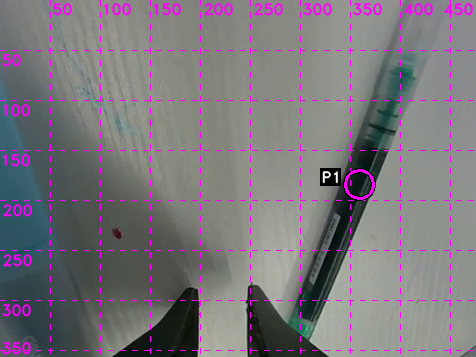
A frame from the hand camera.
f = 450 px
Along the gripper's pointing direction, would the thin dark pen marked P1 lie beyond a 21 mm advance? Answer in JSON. {"answer": true}
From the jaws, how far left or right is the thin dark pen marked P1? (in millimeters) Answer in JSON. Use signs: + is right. {"right_mm": 51}
